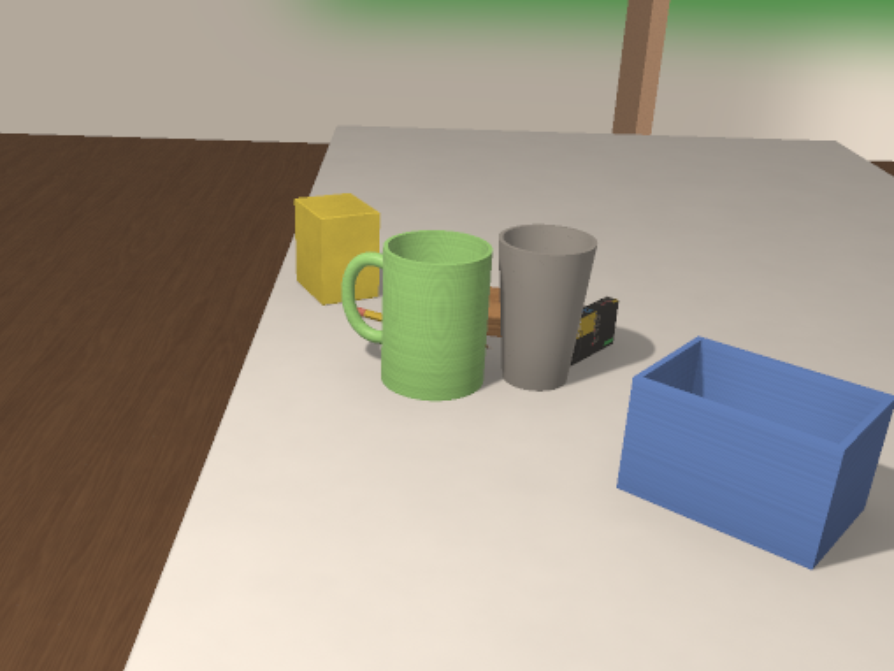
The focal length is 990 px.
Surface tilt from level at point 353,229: 90 deg
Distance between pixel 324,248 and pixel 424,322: 7.4 in
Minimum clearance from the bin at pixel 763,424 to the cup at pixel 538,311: 3.6 in
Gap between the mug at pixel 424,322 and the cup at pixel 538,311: 0.2 in
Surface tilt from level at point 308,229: 90 deg
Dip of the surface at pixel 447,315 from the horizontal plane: 90 deg
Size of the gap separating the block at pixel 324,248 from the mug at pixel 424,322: 4.1 in
